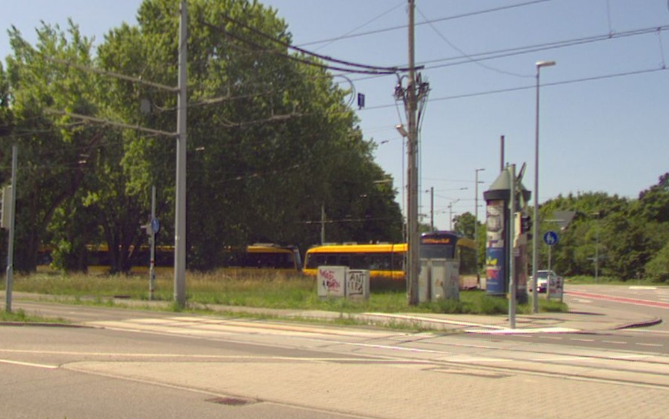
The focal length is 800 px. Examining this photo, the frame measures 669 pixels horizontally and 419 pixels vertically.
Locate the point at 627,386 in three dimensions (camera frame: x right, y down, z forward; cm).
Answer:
(413, 250, 1278)

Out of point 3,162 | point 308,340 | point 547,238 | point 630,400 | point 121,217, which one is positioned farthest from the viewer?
point 121,217

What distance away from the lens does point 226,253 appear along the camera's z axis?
54.6 m

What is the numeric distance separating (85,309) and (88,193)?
2051 centimetres

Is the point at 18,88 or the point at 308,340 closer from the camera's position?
the point at 308,340

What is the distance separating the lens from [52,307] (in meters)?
29.0

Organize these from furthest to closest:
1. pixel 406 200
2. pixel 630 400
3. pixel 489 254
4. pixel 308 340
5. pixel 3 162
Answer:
pixel 3 162
pixel 489 254
pixel 406 200
pixel 308 340
pixel 630 400

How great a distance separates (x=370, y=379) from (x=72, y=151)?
1465 inches

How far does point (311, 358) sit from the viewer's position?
14.5 m

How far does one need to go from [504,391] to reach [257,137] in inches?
1468

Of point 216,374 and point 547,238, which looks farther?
point 547,238

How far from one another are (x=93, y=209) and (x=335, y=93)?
17.5 m

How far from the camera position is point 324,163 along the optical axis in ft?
164

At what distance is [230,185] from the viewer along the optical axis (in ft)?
172

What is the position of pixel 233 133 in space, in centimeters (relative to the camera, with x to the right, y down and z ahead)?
(-621, -460, 4969)

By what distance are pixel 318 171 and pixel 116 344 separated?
108ft

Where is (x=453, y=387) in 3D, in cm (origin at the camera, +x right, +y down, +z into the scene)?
(153, 232, 1130)

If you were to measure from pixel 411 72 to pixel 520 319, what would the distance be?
352 inches

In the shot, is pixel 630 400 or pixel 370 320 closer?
pixel 630 400

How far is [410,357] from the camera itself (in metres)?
15.7

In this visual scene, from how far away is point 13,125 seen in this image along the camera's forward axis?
141ft

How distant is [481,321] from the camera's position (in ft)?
86.5

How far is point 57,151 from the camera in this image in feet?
146
